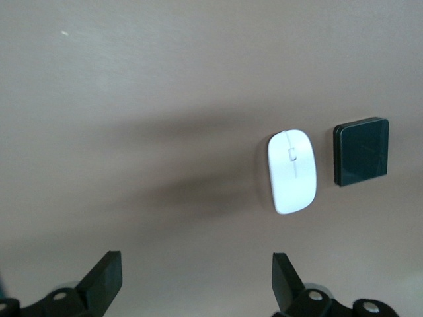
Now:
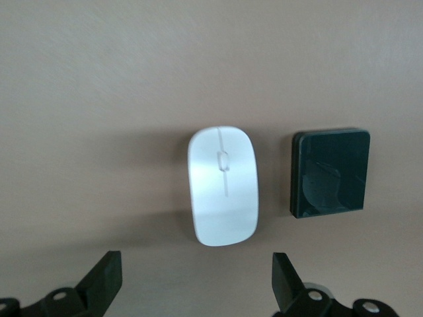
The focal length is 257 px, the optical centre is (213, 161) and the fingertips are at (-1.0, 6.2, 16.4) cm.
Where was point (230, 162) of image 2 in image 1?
[296, 154]
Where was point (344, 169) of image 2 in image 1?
[372, 148]
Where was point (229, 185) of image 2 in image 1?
[297, 170]
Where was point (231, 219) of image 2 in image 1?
[299, 192]
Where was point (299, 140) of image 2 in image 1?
[340, 132]
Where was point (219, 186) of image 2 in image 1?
[291, 171]
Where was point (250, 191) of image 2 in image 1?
[310, 172]
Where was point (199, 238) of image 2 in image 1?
[277, 208]
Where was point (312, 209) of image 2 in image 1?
[351, 179]
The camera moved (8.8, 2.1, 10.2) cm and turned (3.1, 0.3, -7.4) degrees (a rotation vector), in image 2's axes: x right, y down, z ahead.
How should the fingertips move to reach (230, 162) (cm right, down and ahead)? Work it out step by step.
Same point in image 1: (296, 154)
Lens distortion: small
Without the rotation = (296, 154) rotated by (-3.1, -0.3, 7.4) degrees = (294, 179)
Parallax in x = 294 - 230 = 64 px
Pixels from centre = 294 - 213 = 81 px
Depth = (focal length × move right - pixels from centre × move ahead) / parallax = (257 × 8.8 - 81 × 10.2) / 64 = (2261.6 - 826.2) / 64 = 1435.4 / 64 = 22.4 cm
Right of the camera = (x - centre x) × depth / focal length = (230 - 213) × 22.4 / 257 = 1.5 cm
Down from the camera = (y - centre y) × depth / focal length = (162 - 161) × 22.4 / 257 = 0.1 cm
Offset = (right, down, depth) - fingertips = (1.5, 0.1, 22.4) - (-1.0, 6.2, 16.4) = (2.5, -6.1, 6.0) cm
Would the fingertips close on that exact spot? no
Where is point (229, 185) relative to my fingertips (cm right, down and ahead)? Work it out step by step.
Same point in image 1: (297, 170)
Lens distortion: small
Without the rotation = (297, 170) rotated by (-3.1, -0.3, 7.4) degrees = (293, 195)
Parallax in x = 293 - 229 = 64 px
Pixels from centre = 293 - 213 = 80 px
Depth = (focal length × move right - pixels from centre × move ahead) / parallax = (257 × 8.8 - 80 × 10.2) / 64 = (2261.6 - 816) / 64 = 1445.6 / 64 = 22.6 cm
Right of the camera = (x - centre x) × depth / focal length = (229 - 213) × 22.6 / 257 = 1.4 cm
Down from the camera = (y - centre y) × depth / focal length = (185 - 161) × 22.6 / 257 = 2.1 cm
Offset = (right, down, depth) - fingertips = (1.4, 2.1, 22.6) - (-1.0, 6.2, 16.4) = (2.4, -4.1, 6.2) cm
Would the fingertips close on that exact spot? no
